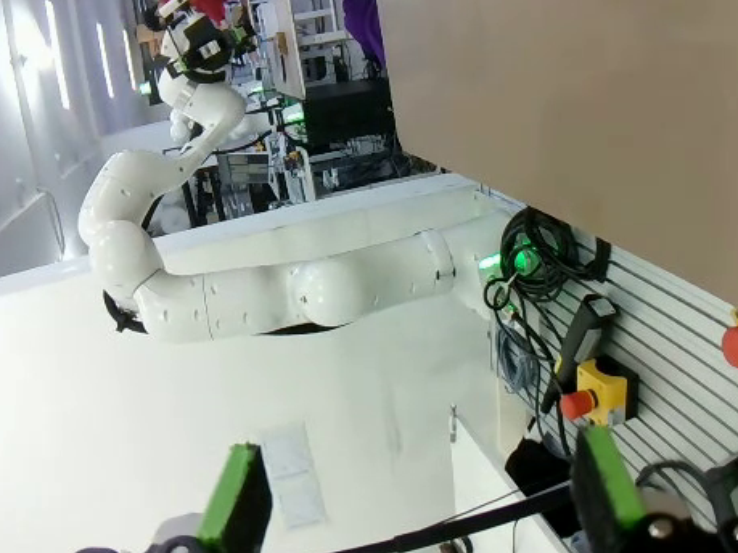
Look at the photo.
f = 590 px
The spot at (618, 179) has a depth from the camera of 51 centimeters.
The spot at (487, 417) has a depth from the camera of 136 centimeters.
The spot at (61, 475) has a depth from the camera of 125 centimeters.
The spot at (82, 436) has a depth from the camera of 123 centimeters.
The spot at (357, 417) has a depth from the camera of 131 centimeters.
